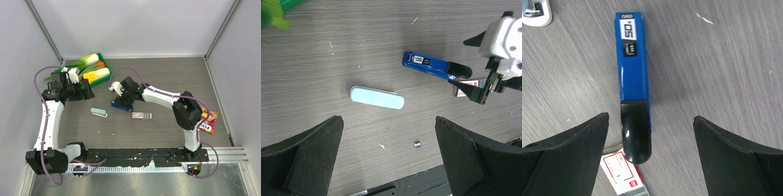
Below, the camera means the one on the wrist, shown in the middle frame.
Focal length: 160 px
### Whats the length of the stapler @ x=430, y=65
(a) 28 centimetres
(b) 15 centimetres
(c) 52 centimetres
(d) 97 centimetres
(b) 15 centimetres

### How far away does the stapler @ x=430, y=65 sit from the point where this was shot?
(a) 17 centimetres
(b) 33 centimetres
(c) 47 centimetres
(d) 24 centimetres
(b) 33 centimetres

